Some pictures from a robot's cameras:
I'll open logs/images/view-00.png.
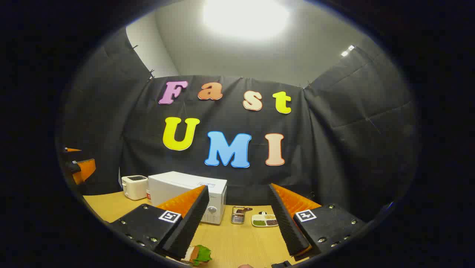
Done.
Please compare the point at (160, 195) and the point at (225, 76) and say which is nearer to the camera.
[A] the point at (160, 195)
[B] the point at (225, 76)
A

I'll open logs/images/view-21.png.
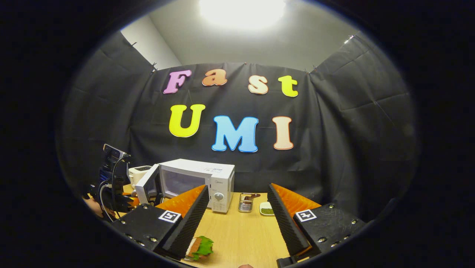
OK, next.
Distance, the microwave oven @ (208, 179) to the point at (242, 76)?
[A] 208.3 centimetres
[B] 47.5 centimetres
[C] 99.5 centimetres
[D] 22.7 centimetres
C

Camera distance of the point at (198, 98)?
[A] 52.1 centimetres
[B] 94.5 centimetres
B

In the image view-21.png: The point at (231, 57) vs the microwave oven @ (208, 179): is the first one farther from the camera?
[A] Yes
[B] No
A

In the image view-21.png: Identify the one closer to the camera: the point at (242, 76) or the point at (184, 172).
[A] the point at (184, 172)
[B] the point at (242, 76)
A

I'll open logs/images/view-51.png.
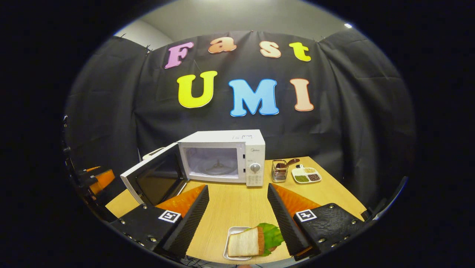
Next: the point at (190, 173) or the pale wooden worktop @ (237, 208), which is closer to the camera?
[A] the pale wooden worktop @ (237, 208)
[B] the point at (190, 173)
A

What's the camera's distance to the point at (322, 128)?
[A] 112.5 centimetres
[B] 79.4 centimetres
B

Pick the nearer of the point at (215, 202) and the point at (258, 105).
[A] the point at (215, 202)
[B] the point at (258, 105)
A

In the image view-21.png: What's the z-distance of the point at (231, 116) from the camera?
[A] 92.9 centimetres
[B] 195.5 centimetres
A

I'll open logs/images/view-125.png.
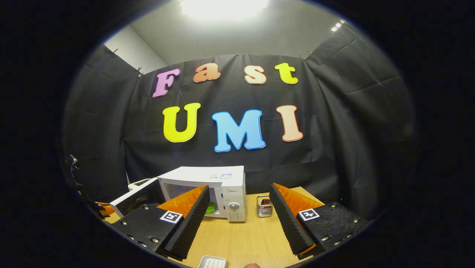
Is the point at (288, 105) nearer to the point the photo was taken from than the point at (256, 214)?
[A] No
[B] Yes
A

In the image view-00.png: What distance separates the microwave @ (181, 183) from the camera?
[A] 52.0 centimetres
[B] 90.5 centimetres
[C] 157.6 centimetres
A

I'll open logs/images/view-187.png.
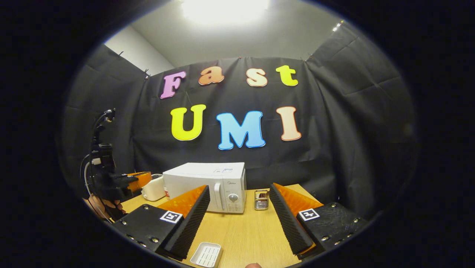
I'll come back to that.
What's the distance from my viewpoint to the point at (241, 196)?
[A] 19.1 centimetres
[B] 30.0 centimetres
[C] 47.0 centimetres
C

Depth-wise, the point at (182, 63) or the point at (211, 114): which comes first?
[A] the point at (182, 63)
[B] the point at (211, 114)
B

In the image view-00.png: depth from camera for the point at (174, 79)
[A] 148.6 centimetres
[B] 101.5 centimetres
B

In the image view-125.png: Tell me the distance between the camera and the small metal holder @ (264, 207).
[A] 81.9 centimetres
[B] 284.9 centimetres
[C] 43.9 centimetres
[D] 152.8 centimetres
C

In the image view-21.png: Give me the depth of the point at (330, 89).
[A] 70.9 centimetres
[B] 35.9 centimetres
A

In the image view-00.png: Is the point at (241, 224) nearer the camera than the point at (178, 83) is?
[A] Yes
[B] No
A

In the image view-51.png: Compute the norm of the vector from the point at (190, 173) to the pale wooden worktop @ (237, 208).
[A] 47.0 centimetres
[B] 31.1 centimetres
B

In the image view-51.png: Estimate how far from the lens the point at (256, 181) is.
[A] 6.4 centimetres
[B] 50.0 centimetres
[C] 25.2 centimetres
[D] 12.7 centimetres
B

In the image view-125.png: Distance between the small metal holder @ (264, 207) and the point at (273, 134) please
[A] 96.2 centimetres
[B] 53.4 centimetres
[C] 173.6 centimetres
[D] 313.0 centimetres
B

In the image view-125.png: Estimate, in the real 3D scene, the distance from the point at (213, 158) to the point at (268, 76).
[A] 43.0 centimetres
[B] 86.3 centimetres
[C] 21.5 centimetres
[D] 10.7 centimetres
B

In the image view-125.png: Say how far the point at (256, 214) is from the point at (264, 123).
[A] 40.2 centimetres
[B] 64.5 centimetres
B

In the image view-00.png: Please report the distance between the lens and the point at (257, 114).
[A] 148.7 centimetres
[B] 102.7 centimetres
B

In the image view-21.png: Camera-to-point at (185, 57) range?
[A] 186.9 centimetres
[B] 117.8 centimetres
A

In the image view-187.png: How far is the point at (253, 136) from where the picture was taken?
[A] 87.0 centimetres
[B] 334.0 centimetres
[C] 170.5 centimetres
A

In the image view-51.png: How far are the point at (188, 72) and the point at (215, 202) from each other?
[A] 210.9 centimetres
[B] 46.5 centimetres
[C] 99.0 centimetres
C

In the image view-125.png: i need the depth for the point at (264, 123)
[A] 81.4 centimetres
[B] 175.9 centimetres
A

